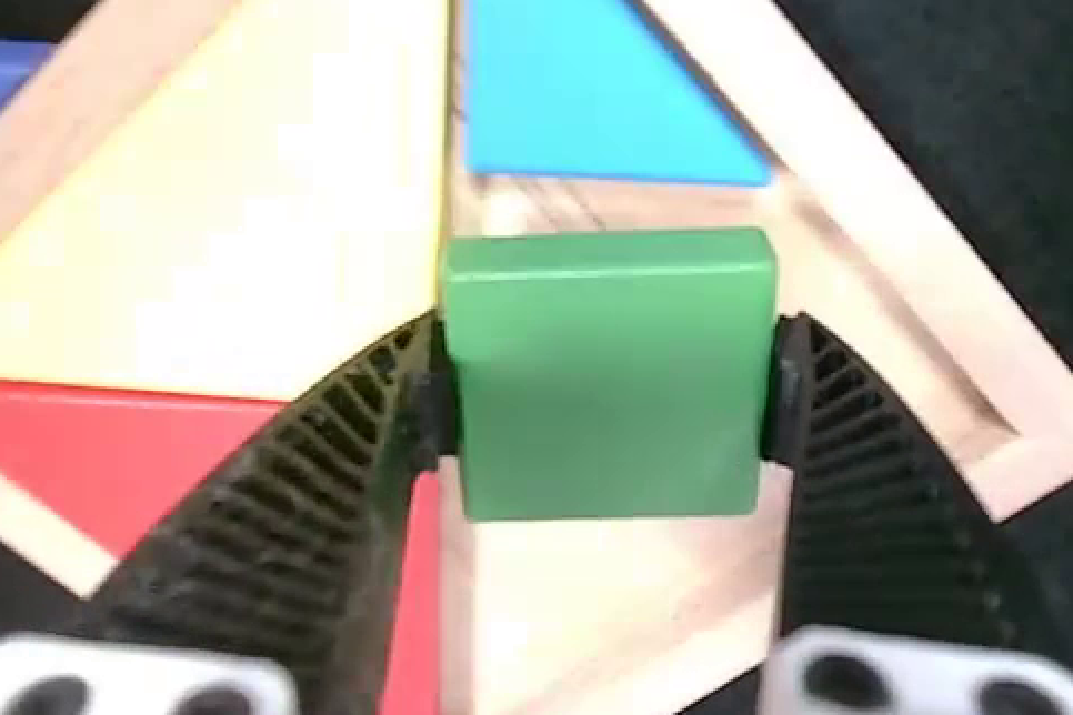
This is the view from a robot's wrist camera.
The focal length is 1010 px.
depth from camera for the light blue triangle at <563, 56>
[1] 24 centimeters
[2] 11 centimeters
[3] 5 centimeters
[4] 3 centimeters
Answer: 2
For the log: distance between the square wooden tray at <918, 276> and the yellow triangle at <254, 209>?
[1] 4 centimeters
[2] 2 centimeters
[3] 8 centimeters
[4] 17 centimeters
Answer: 3
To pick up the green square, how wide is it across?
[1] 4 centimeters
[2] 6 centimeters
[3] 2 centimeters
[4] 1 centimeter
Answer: 1
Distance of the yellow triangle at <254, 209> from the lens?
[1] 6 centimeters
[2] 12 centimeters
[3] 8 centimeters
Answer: 2
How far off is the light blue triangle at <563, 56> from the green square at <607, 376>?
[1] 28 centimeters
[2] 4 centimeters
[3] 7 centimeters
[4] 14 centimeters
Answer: 2
